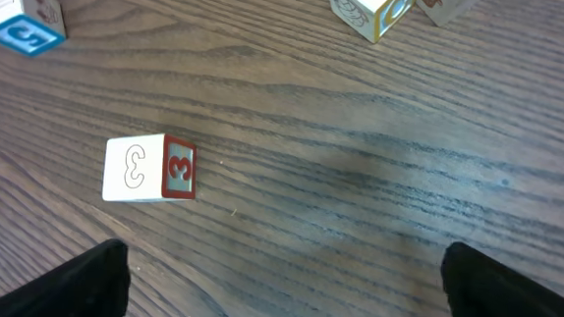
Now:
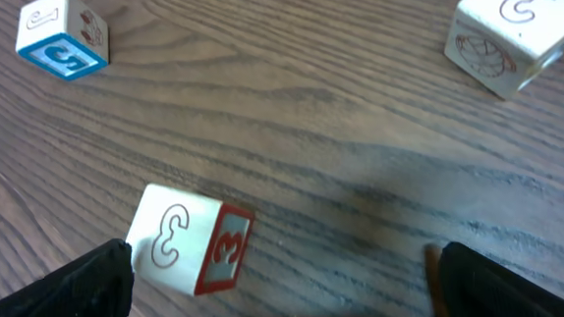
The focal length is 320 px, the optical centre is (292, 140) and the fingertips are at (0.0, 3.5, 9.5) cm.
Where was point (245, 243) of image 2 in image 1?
[194, 165]
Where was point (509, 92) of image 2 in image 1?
[372, 37]
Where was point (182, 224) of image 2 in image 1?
[140, 156]
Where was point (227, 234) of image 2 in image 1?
[175, 157]
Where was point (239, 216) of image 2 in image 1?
[182, 145]
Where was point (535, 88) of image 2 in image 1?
[393, 33]
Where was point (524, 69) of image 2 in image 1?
[371, 19]
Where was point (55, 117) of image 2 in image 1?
[26, 89]
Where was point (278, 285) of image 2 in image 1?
[222, 191]
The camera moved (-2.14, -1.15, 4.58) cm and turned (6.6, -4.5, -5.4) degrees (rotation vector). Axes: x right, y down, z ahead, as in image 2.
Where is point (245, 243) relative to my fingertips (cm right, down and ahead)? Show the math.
Same point in image 1: (194, 165)
Lens distortion: small
Corrected for the turn = (194, 165) rotated by (-6.6, 4.5, 5.4) degrees = (216, 193)
Shift in y = 193 − 243 = -50 px
Pixels from centre = 193 − 140 = 53 px
Depth = (focal length × move down − pixels from centre × move ahead) ÷ shift = (320 × (-1.15) − 53 × 4.58) ÷ (-50) = (-368 − 242.74) ÷ (-50) = -610.74 ÷ (-50) = 12.2 cm
Right of the camera = (x − centre x) × depth ÷ focal length = (245 − 292) × 12.2 ÷ 320 = -1.8 cm
Down from the camera = (y − centre y) × depth ÷ focal length = (243 − 140) × 12.2 ÷ 320 = 3.9 cm
Offset = (right, down, depth) − fingertips = (-1.8, 3.9, 12.2) − (0.0, 3.5, 9.5) = (-1.8, 0.4, 2.7) cm
Would closing now pinch that exact spot? no
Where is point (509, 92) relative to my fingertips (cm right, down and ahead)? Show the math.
Same point in image 1: (372, 37)
Lens distortion: small
Corrected for the turn = (372, 37) rotated by (-6.6, 4.5, 5.4) degrees = (404, 83)
Shift in x = 404 − 509 = -105 px
Pixels from centre = 404 − 292 = 112 px
Depth = (focal length × move right − pixels from centre × move ahead) ÷ shift = (320 × (-2.14) − 112 × 4.58) ÷ (-105) = (-684.8 − 512.96) ÷ (-105) = -1197.76 ÷ (-105) = 11.4 cm
Right of the camera = (x − centre x) × depth ÷ focal length = (509 − 292) × 11.4 ÷ 320 = 7.7 cm
Down from the camera = (y − centre y) × depth ÷ focal length = (92 − 140) × 11.4 ÷ 320 = -1.7 cm
Offset = (right, down, depth) − fingertips = (7.7, -1.7, 11.4) − (0.0, 3.5, 9.5) = (7.7, -5.2, 1.9) cm
Would closing now pinch that exact spot? no
